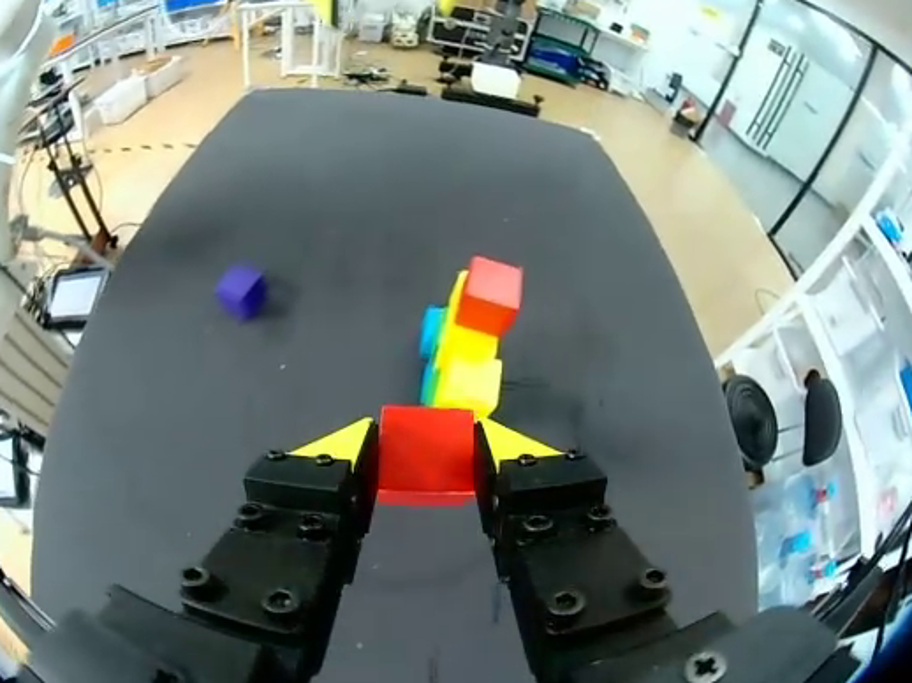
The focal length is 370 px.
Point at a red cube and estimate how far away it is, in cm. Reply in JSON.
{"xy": [492, 291], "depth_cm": 19.7}
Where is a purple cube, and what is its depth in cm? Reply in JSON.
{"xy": [242, 291], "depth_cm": 27.0}
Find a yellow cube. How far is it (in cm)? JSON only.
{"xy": [469, 384], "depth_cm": 19.1}
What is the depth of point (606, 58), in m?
3.45
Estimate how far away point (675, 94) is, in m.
3.33
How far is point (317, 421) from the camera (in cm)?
24.8
